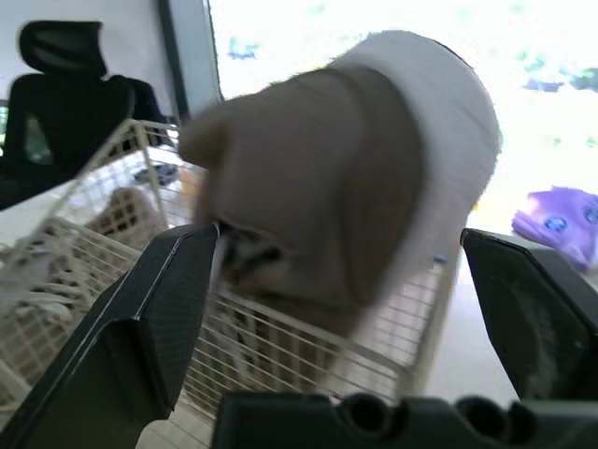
Estimate the distance from the camera to point [174, 354].
Answer: 7.1 centimeters
What distance is point [397, 209] from the camera at?
Answer: 13.7 centimeters
Which is farther from the spot the photo was taken from, point [117, 362] or point [352, 88]?
Answer: point [352, 88]
I'm trying to tell which is farther from the camera, point [17, 160] or point [327, 66].
Answer: point [17, 160]
Compute the depth of point [105, 306] in camera coordinates.
Answer: 6.2 centimeters
